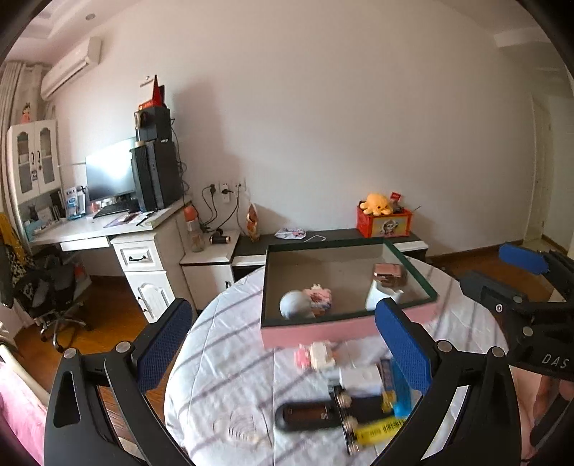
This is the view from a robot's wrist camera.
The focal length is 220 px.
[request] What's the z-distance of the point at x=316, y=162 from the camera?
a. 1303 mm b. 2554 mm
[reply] a.
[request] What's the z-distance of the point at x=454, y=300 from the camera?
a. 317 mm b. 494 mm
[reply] a.
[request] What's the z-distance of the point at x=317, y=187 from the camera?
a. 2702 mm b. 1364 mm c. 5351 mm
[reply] b.
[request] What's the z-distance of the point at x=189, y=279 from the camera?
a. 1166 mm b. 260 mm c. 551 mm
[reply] a.
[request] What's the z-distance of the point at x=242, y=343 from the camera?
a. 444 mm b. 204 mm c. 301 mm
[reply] c.
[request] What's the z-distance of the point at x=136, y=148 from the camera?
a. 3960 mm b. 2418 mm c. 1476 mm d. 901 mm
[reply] d.
